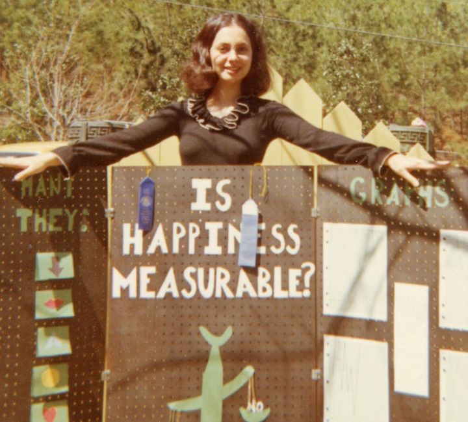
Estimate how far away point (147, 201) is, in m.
2.990
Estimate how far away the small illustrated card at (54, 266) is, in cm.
301.6
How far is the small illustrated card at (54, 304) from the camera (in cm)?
302.5
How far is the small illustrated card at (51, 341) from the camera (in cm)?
302.5
